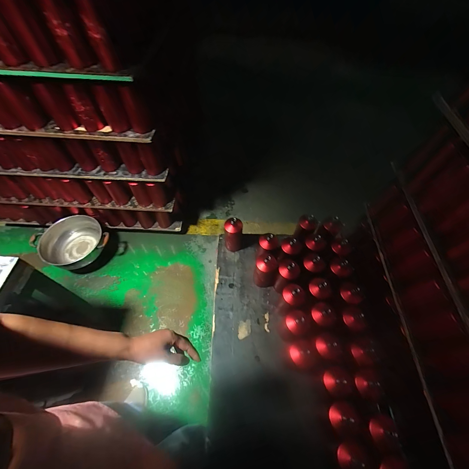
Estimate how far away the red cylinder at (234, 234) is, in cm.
113.8
